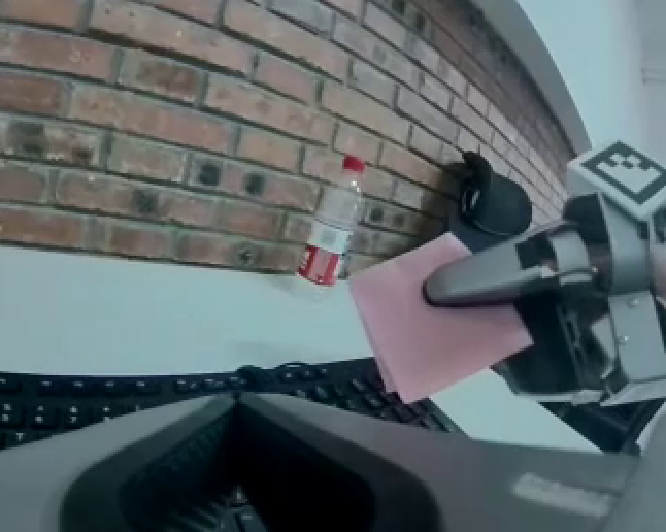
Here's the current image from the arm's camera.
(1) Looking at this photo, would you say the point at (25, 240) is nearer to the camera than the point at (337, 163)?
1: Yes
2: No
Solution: 1
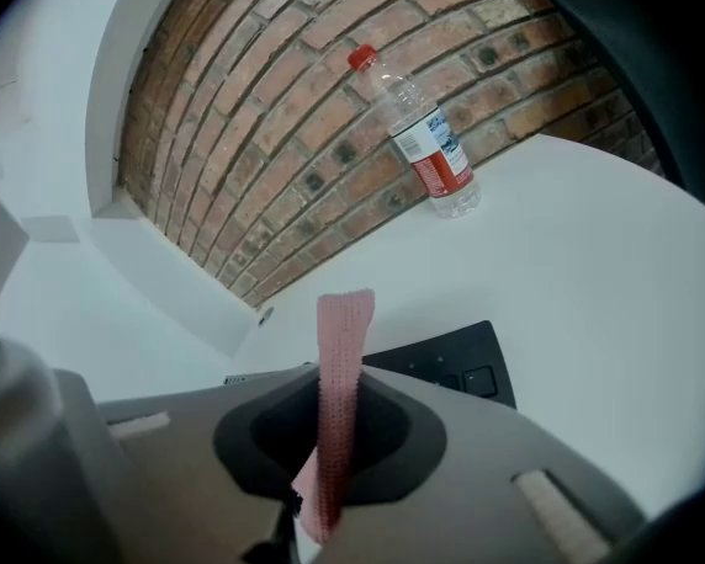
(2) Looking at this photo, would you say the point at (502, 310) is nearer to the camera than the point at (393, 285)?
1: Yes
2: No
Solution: 1
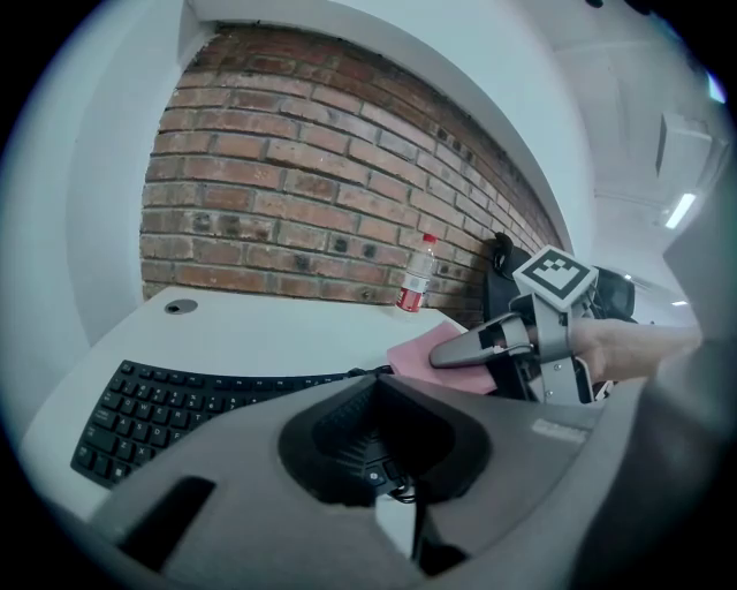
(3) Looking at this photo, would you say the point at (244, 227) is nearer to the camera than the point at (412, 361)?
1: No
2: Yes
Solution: 1
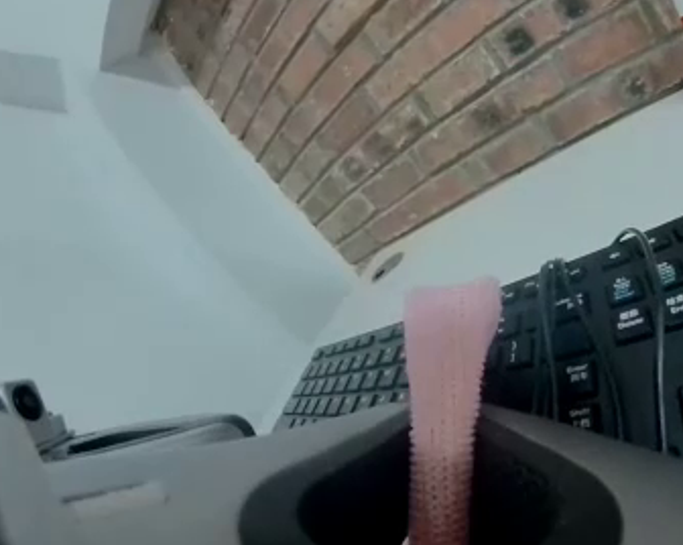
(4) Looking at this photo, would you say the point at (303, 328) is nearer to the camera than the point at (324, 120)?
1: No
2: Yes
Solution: 1
